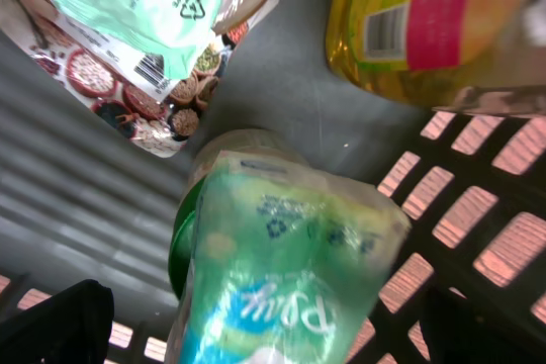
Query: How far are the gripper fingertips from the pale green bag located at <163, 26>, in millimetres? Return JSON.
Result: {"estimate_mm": 98}
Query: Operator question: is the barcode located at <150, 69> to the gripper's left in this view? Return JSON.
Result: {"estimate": true}
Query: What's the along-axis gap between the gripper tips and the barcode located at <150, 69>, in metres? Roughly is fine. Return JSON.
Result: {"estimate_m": 0.08}
